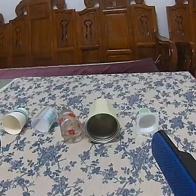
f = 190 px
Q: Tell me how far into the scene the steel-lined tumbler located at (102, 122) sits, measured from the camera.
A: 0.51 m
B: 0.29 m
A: A: 0.51 m
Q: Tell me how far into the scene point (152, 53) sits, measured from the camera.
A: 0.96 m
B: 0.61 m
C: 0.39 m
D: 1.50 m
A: D: 1.50 m
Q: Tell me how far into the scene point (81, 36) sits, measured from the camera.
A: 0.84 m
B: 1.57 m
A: B: 1.57 m
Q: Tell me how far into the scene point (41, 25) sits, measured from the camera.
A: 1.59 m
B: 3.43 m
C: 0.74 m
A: A: 1.59 m
